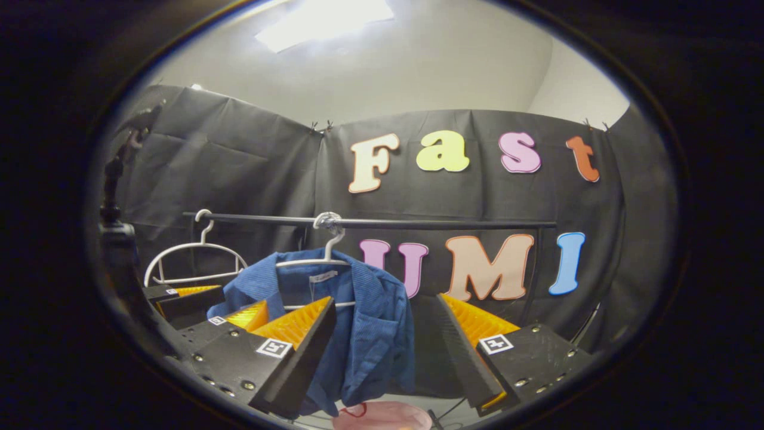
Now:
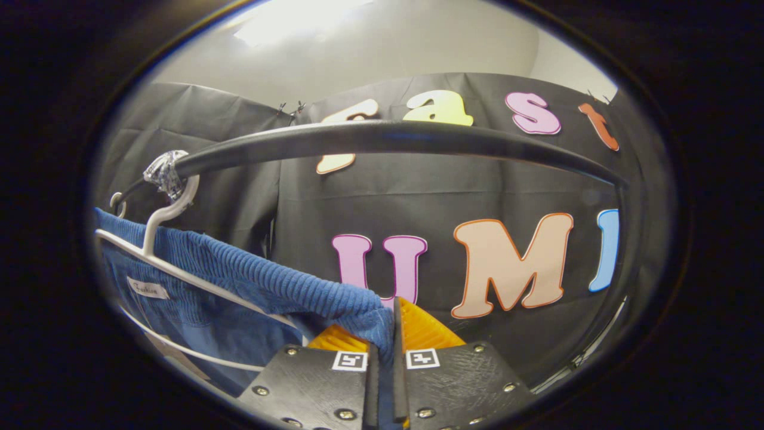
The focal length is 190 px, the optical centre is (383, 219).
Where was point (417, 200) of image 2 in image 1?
[423, 220]
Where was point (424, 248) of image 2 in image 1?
[426, 252]
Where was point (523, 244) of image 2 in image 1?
[493, 254]
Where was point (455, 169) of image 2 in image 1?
[451, 200]
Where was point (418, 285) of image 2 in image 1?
[420, 277]
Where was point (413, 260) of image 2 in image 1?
[418, 260]
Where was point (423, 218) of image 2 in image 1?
[427, 232]
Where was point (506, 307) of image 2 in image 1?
[480, 297]
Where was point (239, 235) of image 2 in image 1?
[283, 235]
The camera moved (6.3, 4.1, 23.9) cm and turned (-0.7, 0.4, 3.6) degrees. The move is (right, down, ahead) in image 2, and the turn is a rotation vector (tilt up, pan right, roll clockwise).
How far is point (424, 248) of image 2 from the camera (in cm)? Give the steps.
Match in image 1: (426, 252)
Lens distortion: small
Corrected for the turn = (426, 252) rotated by (0.7, -0.4, -3.6) degrees = (426, 247)
Shift in x = 426 - 424 = 2 px, too small to triangulate
Depth: about 47.1 cm
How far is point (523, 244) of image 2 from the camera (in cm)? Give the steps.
Match in image 1: (493, 254)
Lens distortion: too large to triangulate
Depth: about 38.0 cm
